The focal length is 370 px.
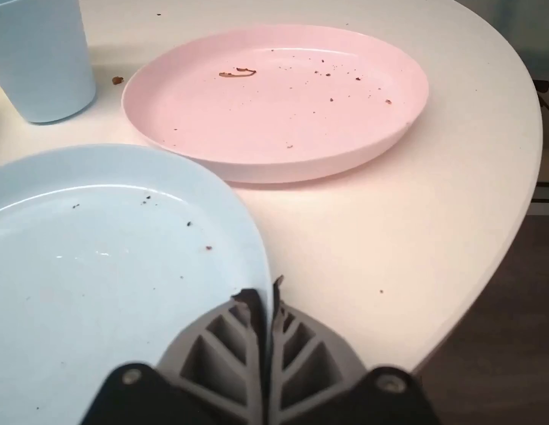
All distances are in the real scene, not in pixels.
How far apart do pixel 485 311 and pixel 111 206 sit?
106.7 cm

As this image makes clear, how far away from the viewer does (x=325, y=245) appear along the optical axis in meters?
0.155

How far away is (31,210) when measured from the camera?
172 millimetres

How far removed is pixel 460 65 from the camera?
280 mm

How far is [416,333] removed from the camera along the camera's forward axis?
0.414 ft

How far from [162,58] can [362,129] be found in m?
0.153

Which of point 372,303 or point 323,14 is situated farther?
point 323,14

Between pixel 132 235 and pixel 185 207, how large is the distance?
0.087 feet

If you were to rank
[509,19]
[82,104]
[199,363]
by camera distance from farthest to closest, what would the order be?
[509,19], [82,104], [199,363]

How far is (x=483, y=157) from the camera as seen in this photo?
0.195 meters

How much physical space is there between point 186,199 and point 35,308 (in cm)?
7.7

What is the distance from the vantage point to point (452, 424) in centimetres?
77.7

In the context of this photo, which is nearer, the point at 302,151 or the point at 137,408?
the point at 137,408

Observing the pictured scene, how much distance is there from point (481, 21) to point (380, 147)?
29.6 cm

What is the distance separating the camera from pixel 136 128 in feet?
0.619

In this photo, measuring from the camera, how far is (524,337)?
906mm

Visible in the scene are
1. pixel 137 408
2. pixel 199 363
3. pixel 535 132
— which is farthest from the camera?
pixel 535 132

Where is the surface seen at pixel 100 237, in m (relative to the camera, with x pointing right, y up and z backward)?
(-0.077, -0.011, -0.159)

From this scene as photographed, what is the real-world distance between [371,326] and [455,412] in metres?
0.872

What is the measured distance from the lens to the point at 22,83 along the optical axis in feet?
0.687

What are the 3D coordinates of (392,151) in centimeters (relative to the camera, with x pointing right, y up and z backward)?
(6.4, 3.3, -20.0)

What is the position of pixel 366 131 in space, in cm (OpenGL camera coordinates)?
(5.4, 4.8, -21.5)

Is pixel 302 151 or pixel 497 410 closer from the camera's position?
pixel 302 151
